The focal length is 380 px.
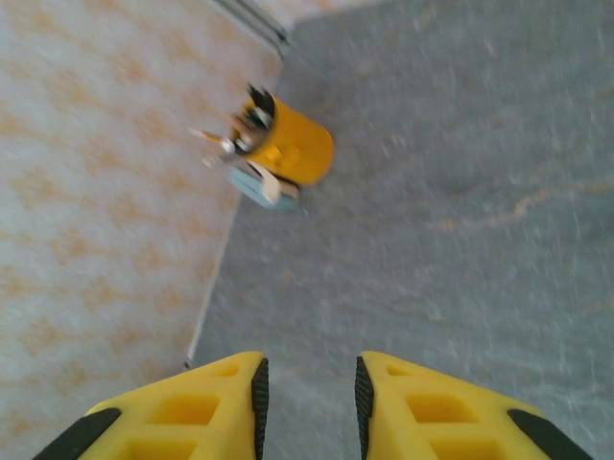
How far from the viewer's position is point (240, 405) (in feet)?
0.21

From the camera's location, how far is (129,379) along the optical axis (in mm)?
672

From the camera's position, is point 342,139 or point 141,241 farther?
point 141,241

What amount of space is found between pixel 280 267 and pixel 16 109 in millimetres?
410

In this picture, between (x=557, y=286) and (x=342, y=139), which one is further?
(x=342, y=139)

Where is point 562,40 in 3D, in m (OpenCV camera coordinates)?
(0.253, -0.187, 0.374)

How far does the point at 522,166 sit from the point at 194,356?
58.4 cm

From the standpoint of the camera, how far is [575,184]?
34.1cm

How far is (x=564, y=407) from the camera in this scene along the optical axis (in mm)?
312

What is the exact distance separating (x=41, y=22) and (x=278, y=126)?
0.34 m

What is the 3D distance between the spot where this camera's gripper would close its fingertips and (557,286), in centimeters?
32.6

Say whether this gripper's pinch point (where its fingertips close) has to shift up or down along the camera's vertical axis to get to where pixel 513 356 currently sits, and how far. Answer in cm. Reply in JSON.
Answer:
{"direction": "down", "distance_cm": 8.5}

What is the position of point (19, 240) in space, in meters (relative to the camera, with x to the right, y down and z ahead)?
(-0.406, 0.018, 0.518)

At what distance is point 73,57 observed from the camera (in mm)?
519

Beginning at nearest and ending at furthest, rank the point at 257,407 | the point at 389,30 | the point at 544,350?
1. the point at 257,407
2. the point at 544,350
3. the point at 389,30

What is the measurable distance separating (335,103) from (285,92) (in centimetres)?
12.6

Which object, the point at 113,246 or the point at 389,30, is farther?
the point at 113,246

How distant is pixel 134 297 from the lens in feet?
2.13

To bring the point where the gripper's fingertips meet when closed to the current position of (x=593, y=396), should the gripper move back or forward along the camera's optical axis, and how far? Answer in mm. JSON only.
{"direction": "forward", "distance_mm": 208}

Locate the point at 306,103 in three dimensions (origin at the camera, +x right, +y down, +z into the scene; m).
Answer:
(-0.007, -0.199, 0.606)

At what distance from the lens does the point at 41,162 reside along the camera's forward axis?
20.39 inches

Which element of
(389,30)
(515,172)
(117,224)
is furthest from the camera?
(117,224)

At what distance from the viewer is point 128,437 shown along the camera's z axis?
5.7 cm

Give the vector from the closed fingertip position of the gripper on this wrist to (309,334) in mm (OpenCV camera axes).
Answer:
(-2, 110, 410)

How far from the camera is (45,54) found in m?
0.50

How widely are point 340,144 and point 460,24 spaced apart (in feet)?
0.69

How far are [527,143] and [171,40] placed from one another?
0.55 m
